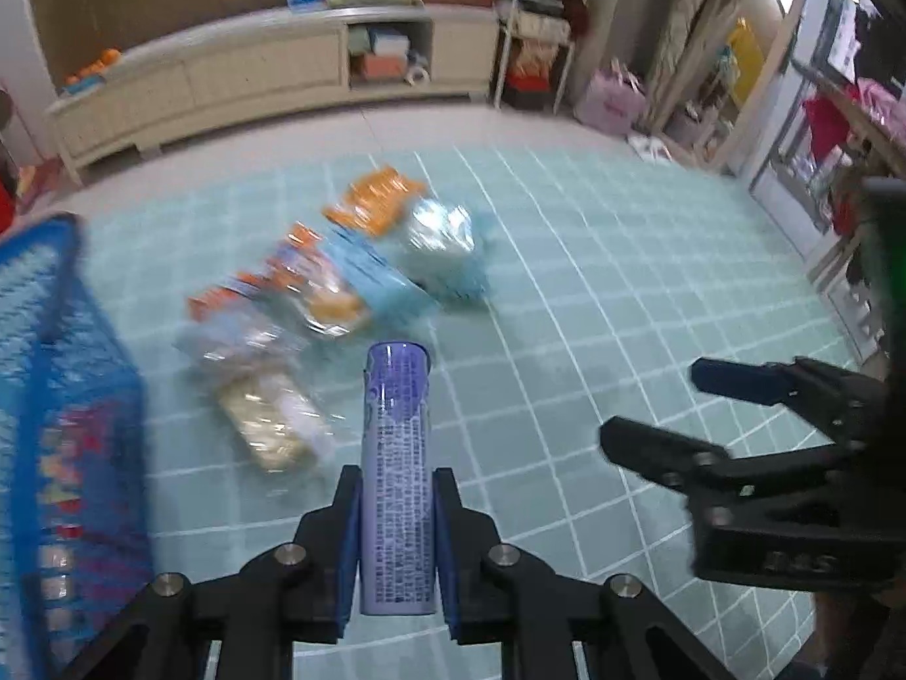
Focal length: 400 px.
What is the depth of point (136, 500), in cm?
18.8
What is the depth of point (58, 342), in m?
0.14
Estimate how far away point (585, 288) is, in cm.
28.4
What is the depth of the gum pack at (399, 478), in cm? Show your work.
Actual size ≈ 1.9 cm
Endpoints: (362, 478), (431, 478)
Size in pixels = 431 − 362 = 69 px
Distance = focal length × actual size / size in pixels = 400 × 1.9 / 69 = 11.0 cm
